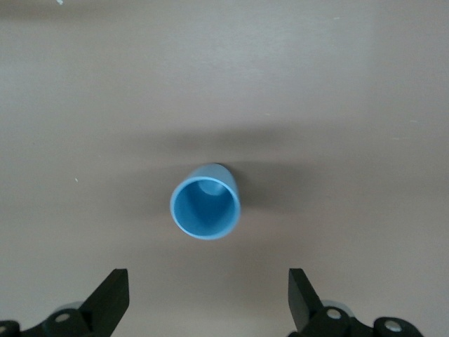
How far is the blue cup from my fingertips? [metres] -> 0.235
